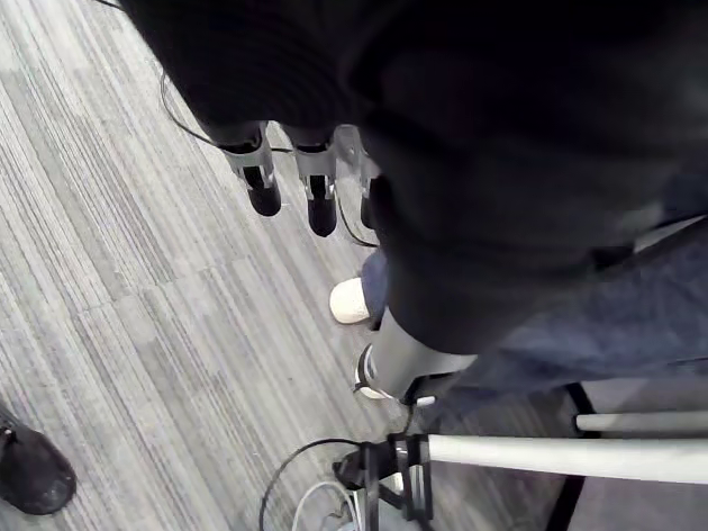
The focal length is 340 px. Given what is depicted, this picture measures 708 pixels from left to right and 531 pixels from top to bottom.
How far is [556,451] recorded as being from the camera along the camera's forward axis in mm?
544

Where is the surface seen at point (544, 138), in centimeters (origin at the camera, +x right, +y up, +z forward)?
(2.3, 1.5, 4.1)

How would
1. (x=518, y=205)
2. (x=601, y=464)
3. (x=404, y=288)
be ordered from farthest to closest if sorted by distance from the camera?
(x=601, y=464)
(x=404, y=288)
(x=518, y=205)

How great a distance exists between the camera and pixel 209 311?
2.004 feet

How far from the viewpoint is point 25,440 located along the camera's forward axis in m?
0.42

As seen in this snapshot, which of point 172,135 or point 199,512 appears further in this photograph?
point 172,135

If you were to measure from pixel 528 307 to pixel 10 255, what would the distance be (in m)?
0.67

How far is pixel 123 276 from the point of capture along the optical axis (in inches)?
21.91

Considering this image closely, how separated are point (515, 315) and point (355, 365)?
70.6 centimetres

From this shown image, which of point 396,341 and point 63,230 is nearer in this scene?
point 396,341

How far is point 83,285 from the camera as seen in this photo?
20.66 inches

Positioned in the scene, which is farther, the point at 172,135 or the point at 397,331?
the point at 172,135

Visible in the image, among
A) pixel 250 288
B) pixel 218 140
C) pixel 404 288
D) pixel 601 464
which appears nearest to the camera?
pixel 404 288

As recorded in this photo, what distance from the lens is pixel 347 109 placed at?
0.245 feet

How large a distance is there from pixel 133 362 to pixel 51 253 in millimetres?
202

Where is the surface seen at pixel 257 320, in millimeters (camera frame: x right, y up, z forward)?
(-183, -105, 653)

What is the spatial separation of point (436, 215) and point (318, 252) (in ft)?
2.41

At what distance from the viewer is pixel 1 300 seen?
0.47 meters

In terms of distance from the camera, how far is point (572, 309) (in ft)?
1.41

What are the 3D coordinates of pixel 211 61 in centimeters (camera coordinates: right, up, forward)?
(-2.8, 4.0, 6.8)

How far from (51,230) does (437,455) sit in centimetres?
82.8

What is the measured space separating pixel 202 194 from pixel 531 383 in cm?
68.9

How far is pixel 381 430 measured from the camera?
2.368ft
